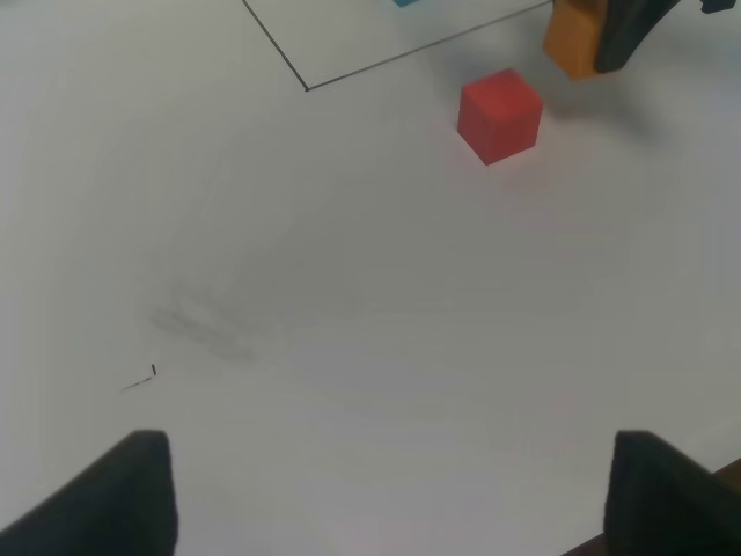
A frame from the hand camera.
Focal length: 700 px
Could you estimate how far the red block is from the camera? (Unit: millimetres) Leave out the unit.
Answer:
448
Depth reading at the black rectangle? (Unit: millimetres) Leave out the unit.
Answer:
526
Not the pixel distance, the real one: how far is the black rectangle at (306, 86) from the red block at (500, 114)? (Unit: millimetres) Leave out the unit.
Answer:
157
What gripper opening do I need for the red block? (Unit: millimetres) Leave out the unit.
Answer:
59
